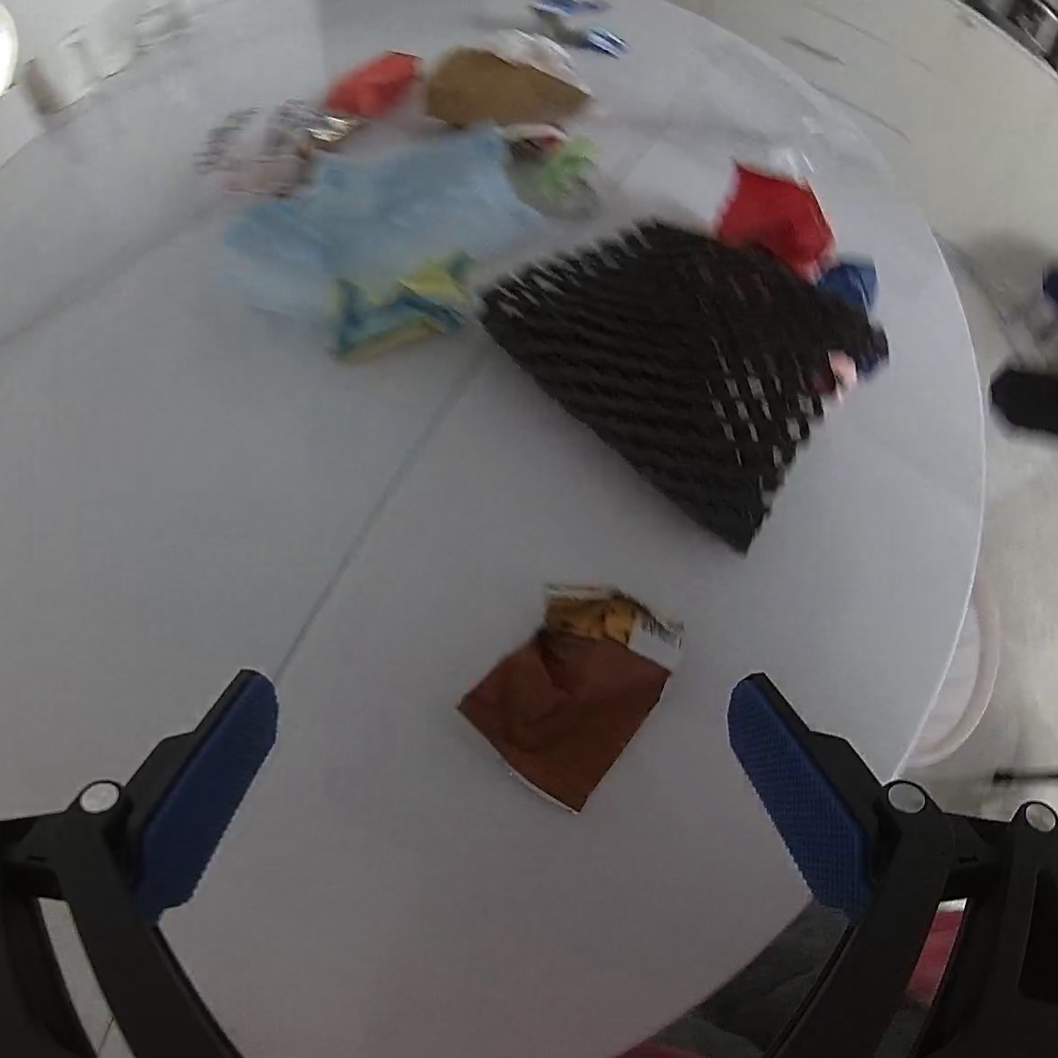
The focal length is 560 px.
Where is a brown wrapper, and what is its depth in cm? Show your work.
Location: (567, 703)
Edges: (511, 768), (635, 598)
Span in pixels = √((635 - 511)² + (768 - 598)²) = 210 px
True span ≈ 6.5 cm
Depth = focal length · true span / span in pixels = 560 · 6.5 / 210 = 17.3 cm
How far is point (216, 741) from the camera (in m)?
0.082
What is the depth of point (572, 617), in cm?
16.1
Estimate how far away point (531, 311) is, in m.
0.193
